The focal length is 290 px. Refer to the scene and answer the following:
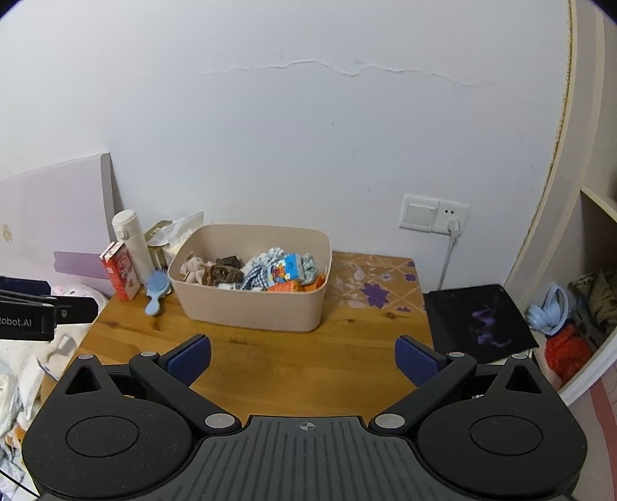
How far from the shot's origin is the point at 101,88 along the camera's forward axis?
0.493m

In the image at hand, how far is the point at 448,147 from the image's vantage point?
21.66 inches

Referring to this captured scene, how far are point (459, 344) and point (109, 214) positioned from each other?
979 millimetres

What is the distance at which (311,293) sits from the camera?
457 millimetres

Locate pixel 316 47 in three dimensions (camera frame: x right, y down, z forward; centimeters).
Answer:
(1.6, -44.9, 45.1)

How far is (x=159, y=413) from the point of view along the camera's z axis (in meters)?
0.055

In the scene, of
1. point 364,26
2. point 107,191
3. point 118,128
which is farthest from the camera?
point 107,191

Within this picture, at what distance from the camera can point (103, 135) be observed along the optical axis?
582mm

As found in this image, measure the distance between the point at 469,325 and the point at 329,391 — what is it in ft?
1.355

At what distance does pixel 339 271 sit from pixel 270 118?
0.390m

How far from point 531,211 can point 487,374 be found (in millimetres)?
787

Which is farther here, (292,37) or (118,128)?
(118,128)

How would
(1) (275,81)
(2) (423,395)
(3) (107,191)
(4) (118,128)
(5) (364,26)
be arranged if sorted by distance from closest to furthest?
(2) (423,395)
(5) (364,26)
(1) (275,81)
(4) (118,128)
(3) (107,191)

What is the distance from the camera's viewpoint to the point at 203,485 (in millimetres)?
37

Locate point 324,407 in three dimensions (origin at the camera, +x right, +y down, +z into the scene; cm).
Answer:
(2.6, 22.0, 42.4)

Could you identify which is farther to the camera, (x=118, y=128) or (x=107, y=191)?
(x=107, y=191)

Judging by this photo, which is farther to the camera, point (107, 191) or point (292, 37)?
point (107, 191)

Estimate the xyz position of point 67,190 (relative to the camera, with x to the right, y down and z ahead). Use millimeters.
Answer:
(-734, -243, 623)

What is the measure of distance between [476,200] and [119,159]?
956 millimetres

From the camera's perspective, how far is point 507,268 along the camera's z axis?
2.391 feet

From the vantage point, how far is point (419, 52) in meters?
0.427

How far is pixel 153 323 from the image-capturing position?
0.539 meters

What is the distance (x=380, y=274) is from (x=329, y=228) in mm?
169
